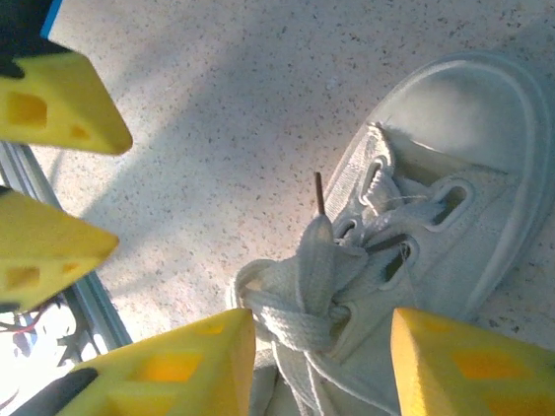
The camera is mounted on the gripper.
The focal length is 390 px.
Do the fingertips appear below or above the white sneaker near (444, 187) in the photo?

below

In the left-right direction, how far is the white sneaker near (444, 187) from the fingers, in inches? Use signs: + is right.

1.9

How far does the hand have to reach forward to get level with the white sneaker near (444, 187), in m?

0.069

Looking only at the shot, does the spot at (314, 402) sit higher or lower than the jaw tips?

lower

